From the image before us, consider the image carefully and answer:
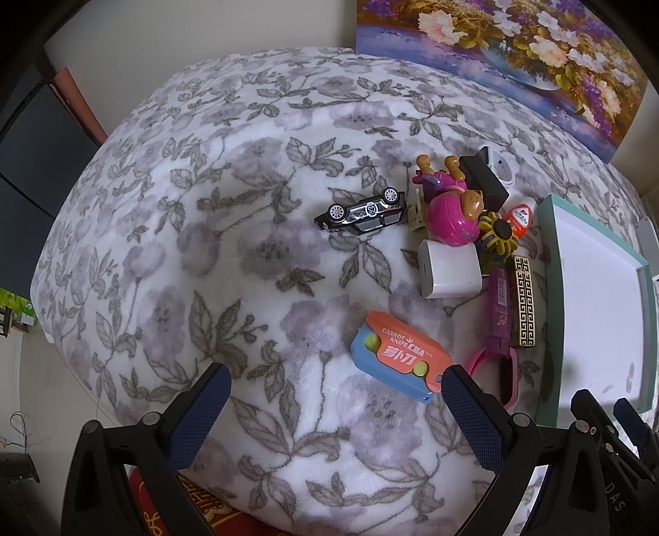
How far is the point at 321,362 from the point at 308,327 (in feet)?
0.090

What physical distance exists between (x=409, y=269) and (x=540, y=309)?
0.453ft

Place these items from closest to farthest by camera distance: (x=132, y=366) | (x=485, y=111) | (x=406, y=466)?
(x=406, y=466)
(x=132, y=366)
(x=485, y=111)

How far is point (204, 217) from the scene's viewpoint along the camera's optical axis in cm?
22.0

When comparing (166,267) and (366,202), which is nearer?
(366,202)

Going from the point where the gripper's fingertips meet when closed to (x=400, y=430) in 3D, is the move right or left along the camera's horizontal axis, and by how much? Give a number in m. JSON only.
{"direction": "right", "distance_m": 0.049}

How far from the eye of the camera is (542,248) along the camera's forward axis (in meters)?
0.195

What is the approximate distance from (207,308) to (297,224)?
10.5 cm

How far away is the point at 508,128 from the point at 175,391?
19.54 inches

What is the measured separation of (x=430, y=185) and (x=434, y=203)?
25 millimetres

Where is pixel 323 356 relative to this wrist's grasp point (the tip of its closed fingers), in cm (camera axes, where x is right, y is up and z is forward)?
(-0.7, -1.3, 4.8)

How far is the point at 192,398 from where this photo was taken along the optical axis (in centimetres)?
7.4

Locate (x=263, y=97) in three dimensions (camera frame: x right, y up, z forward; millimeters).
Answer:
(-104, 284, 283)

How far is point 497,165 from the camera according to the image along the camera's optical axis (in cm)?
21.9

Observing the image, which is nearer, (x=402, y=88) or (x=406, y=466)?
(x=406, y=466)

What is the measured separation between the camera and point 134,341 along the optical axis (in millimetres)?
186

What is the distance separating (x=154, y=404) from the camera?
169 mm

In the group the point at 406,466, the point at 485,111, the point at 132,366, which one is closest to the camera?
the point at 406,466

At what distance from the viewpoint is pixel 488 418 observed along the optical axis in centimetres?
6.5

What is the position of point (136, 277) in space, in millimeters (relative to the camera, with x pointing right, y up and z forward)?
(-206, 13, 205)

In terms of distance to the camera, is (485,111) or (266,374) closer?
(266,374)

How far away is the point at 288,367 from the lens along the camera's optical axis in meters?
0.177

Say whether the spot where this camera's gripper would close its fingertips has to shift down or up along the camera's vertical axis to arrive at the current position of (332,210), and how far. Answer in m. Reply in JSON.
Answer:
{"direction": "up", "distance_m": 0.092}

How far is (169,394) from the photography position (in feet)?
0.565

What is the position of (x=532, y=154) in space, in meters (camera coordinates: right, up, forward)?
(0.278, 0.190, 0.233)

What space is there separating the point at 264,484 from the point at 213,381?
5.04 inches

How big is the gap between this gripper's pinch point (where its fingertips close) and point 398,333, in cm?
5.2
